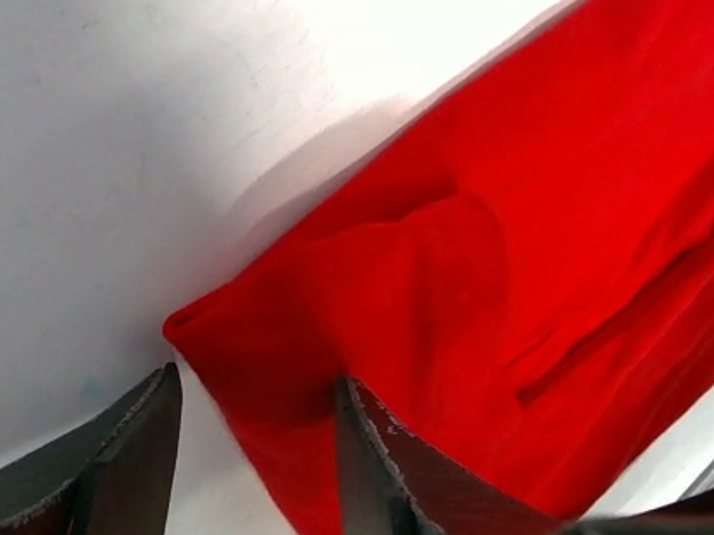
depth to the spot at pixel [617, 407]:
28.8 cm
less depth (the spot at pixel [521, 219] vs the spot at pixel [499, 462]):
the spot at pixel [521, 219]
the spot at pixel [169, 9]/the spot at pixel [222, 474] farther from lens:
the spot at pixel [222, 474]
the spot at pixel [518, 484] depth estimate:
25.8 cm
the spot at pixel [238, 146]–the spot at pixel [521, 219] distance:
9.0 cm
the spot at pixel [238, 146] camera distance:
14.0 cm
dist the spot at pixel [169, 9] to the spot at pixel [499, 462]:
19.0 cm
